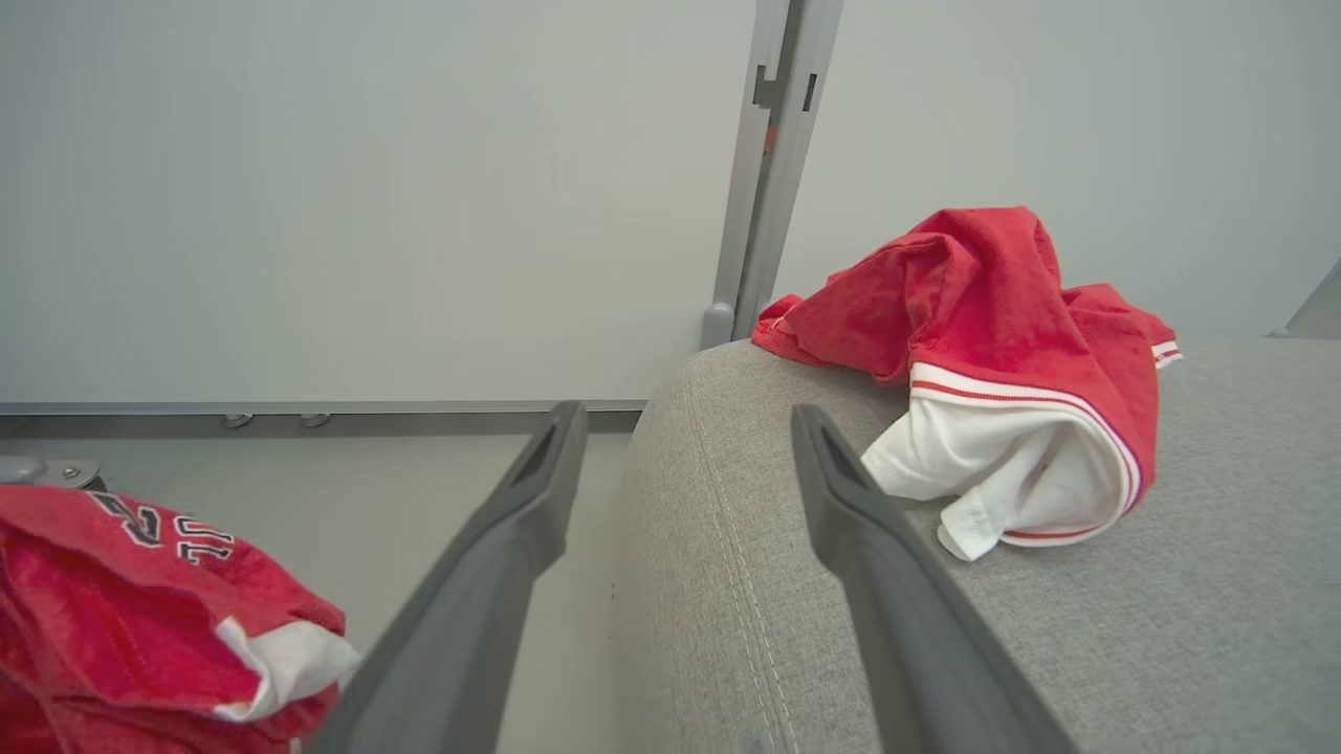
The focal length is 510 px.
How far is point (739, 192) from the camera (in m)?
0.594
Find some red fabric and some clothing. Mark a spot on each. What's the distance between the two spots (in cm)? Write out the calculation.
Red fabric: pixel (141, 621), depth: about 14.9 cm
Clothing: pixel (1027, 357), depth: about 23.3 cm
Difference across the image: about 34.0 cm
Depth difference = 23.3 - 14.9 = 8.4 cm
Total distance = sqrt(difference across the image^2 + depth difference^2) = sqrt(34.0^2 + 8.4^2) = 35.0 cm
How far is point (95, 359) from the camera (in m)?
0.614
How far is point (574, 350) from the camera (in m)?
0.691
